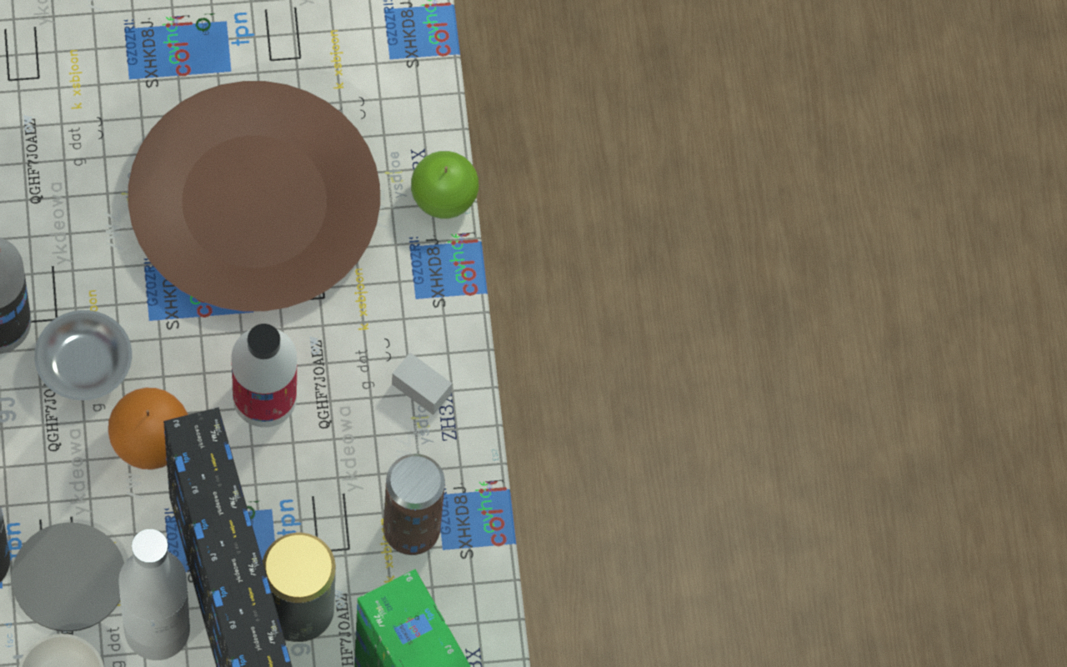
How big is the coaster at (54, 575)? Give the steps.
Real span ≈ 9.8 cm
Edges: (11, 571), (118, 581)
Span in the image = √((118 − 11)² + (581 − 571)²) = 107 px
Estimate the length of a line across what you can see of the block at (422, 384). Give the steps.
Real span ≈ 5.5 cm
Edges: (397, 366), (444, 400)
Span in the image = √((444 − 397)² + (400 − 366)²) = 58 px
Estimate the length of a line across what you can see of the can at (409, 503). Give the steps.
Real span ≈ 5.2 cm
Edges: (384, 501), (442, 507)
Span in the image = √((442 − 384)² + (507 − 501)²) = 58 px
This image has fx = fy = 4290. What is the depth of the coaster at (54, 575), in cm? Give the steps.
Distance from the camera = focal length × real span / span in the image = 4290 × 9.8 / 107 = 392.9 cm
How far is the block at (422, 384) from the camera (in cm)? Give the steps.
Distance from the camera = focal length × real span / span in the image = 4290 × 5.5 / 58 = 406.8 cm
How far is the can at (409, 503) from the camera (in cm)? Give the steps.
Distance from the camera = focal length × real span / span in the image = 4290 × 5.2 / 58 = 384.6 cm
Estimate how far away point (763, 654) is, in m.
4.905
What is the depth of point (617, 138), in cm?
514.0
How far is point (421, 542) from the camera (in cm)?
391.7
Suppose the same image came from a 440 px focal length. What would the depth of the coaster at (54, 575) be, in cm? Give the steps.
Distance from the camera = focal length × real span / span in the image = 440 × 9.8 / 107 = 40.3 cm
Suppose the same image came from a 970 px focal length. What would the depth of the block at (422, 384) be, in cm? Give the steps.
Distance from the camera = focal length × real span / span in the image = 970 × 5.5 / 58 = 92.0 cm
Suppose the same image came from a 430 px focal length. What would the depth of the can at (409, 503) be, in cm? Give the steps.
Distance from the camera = focal length × real span / span in the image = 430 × 5.2 / 58 = 38.6 cm
